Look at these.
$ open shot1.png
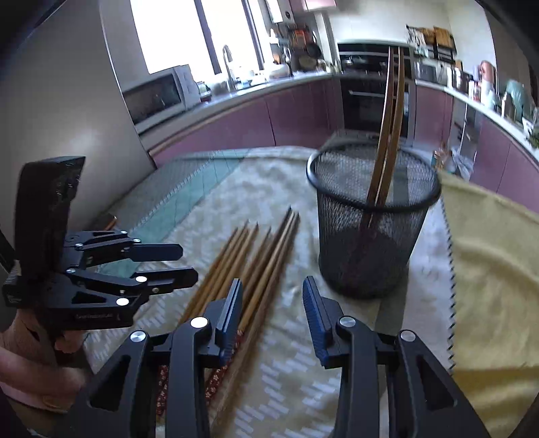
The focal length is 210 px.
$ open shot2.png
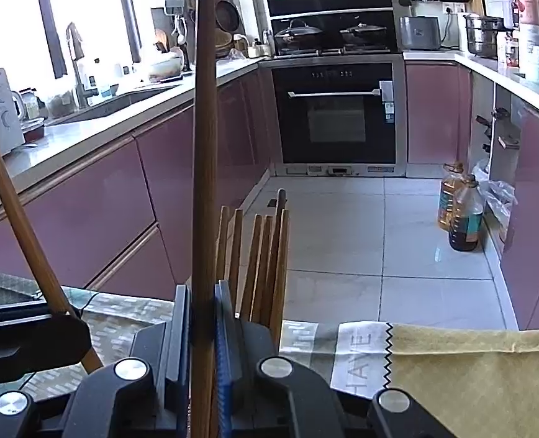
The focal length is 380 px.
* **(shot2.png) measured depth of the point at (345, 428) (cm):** 6.8
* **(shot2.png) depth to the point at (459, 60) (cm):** 173.9
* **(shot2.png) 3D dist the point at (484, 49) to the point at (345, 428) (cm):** 206.3
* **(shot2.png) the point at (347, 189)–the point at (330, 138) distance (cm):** 33.1
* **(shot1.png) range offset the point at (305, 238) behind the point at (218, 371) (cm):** 8.1
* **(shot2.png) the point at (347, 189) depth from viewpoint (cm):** 226.0
